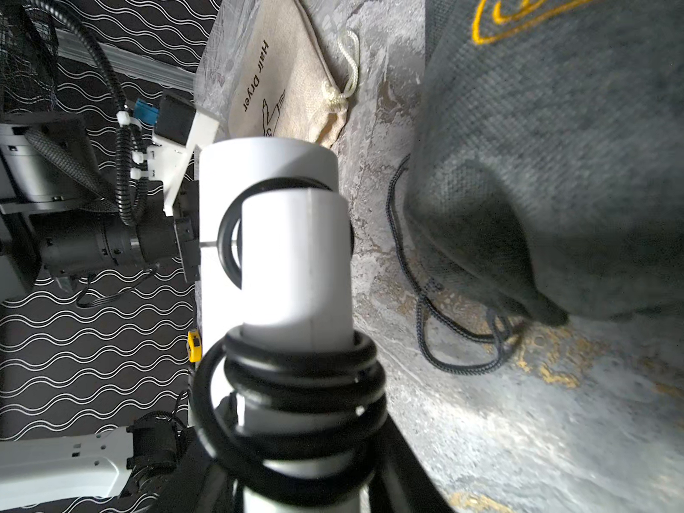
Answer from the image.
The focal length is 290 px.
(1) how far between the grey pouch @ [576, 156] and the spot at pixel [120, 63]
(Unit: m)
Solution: 0.940m
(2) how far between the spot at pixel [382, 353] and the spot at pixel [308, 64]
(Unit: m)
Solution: 0.258m
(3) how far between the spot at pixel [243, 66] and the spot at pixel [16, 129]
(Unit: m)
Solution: 0.312m
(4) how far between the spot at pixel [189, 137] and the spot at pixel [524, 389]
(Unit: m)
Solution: 0.292m
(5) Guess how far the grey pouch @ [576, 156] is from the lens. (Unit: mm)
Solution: Looks like 65mm.
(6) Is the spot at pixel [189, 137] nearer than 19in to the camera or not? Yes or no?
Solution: yes
